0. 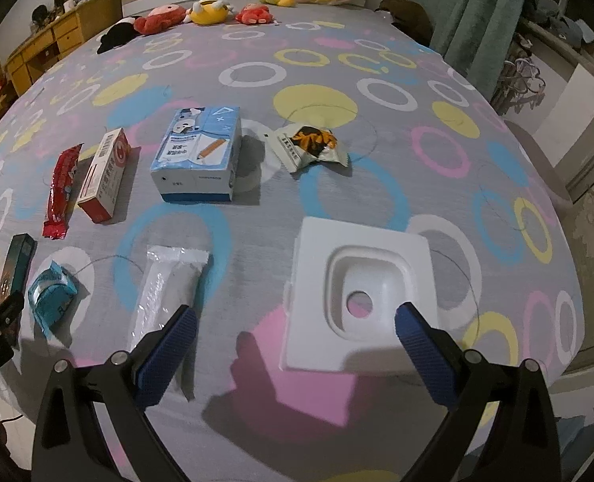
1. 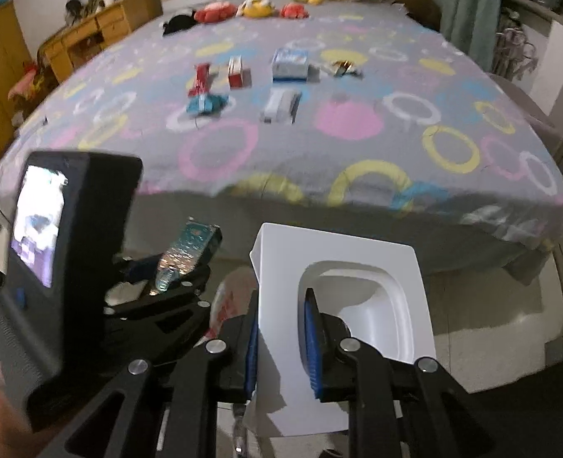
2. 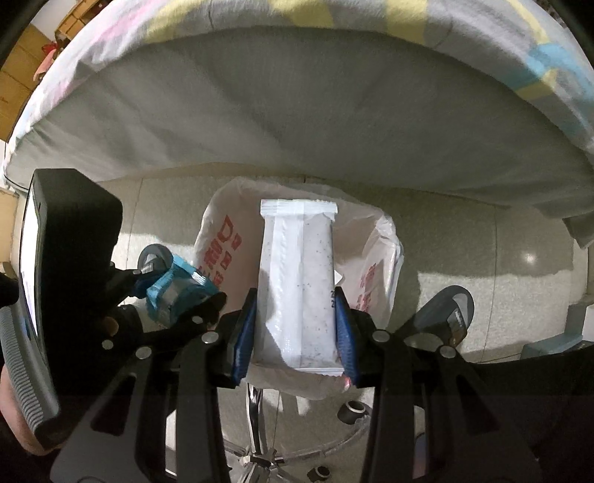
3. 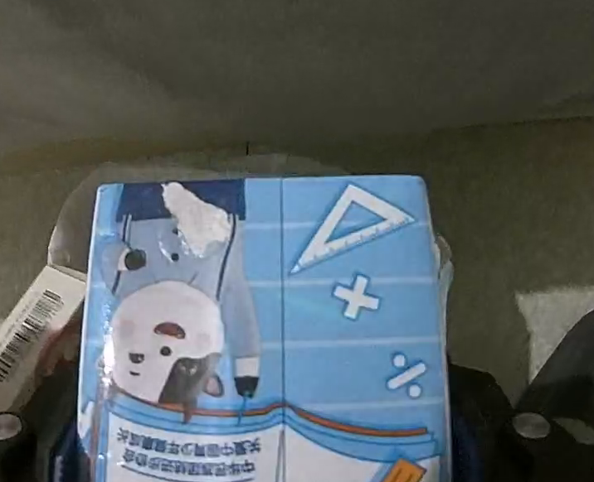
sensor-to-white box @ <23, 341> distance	146 millimetres
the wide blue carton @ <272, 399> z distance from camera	78 millimetres
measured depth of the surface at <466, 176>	494 millimetres
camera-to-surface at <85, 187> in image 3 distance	296 millimetres
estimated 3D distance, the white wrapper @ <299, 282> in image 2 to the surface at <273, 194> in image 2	176 millimetres
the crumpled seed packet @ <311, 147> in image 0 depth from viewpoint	213 millimetres
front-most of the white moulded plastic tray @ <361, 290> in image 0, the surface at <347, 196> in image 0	the white moulded plastic tray @ <361, 290> in image 0
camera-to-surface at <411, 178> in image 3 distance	92 millimetres
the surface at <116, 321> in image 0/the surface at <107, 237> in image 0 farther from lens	the surface at <107, 237> in image 0
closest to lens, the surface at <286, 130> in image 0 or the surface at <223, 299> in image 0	the surface at <223, 299> in image 0
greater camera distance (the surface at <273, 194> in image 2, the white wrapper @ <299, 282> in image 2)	the surface at <273, 194> in image 2
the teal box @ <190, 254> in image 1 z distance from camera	202 millimetres
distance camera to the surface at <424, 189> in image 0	226 millimetres
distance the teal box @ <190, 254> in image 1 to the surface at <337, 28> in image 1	893 millimetres
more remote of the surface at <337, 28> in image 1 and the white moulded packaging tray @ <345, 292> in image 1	the surface at <337, 28> in image 1
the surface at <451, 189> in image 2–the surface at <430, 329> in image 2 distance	254 millimetres
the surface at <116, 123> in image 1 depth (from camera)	388 millimetres
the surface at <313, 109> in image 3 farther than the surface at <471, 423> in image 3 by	197 millimetres
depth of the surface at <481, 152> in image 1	294 millimetres
